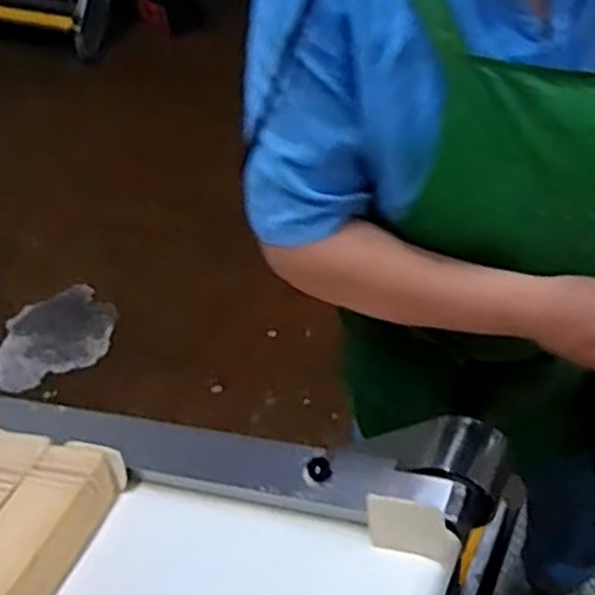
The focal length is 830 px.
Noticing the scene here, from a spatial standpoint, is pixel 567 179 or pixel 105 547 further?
pixel 105 547

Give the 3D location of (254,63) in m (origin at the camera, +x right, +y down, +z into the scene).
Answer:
(-0.034, -0.194, 0.713)

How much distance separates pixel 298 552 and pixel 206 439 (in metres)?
0.19

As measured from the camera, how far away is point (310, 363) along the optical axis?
232.2 centimetres

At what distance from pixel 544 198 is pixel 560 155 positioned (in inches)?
1.62

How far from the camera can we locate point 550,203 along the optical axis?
2.280 feet

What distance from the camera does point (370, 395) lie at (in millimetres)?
1053

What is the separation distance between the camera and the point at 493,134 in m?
0.68

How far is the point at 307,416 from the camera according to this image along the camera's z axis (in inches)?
89.37

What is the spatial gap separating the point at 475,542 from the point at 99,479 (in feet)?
3.36

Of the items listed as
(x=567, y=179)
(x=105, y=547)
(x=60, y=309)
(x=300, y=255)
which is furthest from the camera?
(x=60, y=309)

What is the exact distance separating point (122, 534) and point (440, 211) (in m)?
0.48

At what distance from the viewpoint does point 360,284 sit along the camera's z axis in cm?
77.7

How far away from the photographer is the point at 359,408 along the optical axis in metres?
1.10

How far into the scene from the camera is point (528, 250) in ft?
2.40

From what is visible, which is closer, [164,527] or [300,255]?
[300,255]

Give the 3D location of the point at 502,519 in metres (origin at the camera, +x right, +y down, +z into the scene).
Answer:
(0.432, 0.469, 1.680)

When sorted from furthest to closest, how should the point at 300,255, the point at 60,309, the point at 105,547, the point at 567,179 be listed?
the point at 60,309
the point at 105,547
the point at 300,255
the point at 567,179

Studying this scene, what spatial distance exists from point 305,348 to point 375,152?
1657 mm

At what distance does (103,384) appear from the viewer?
2.49m

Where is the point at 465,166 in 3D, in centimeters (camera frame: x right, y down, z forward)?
(14.3, -11.0, 69.6)

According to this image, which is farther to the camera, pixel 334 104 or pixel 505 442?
pixel 505 442

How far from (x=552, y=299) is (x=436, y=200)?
133mm
